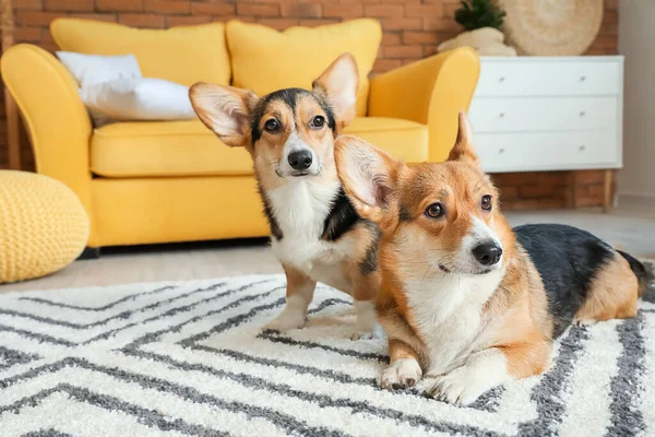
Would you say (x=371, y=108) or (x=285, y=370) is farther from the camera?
(x=371, y=108)

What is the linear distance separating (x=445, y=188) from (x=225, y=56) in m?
2.80

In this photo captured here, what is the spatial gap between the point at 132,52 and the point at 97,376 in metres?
2.70

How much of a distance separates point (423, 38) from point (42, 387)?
3.81 metres

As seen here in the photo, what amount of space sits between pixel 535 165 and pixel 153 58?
2.48 meters

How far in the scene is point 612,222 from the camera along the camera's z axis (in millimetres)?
3637

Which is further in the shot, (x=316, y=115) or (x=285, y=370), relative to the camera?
(x=316, y=115)

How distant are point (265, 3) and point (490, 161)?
1.84 meters

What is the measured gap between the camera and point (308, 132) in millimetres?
1657

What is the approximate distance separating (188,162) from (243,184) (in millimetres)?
283

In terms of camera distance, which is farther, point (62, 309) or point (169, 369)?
point (62, 309)

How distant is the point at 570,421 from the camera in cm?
99

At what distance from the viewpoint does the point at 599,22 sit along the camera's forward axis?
13.9 ft

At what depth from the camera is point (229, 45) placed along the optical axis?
3.71m

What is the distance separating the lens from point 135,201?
2.85 m

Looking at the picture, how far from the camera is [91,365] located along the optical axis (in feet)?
4.39

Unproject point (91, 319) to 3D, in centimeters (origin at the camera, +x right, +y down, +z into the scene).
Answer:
(-67, 29, 174)

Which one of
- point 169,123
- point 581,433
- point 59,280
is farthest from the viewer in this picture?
point 169,123

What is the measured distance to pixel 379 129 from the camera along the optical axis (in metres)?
2.88

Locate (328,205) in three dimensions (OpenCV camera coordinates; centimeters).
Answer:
(0, -3, 162)

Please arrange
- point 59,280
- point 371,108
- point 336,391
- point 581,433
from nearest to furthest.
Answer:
1. point 581,433
2. point 336,391
3. point 59,280
4. point 371,108

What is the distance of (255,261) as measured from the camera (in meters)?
2.70

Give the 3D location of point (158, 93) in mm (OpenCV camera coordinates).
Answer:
(-791, -586, 2885)
